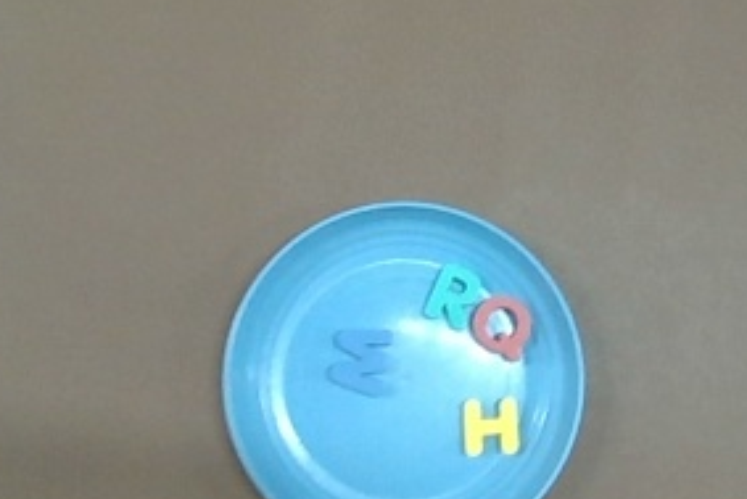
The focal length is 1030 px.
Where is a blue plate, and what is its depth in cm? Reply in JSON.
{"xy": [405, 352], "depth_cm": 57.8}
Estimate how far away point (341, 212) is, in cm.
55.7
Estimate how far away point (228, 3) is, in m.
0.588
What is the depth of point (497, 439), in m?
0.575
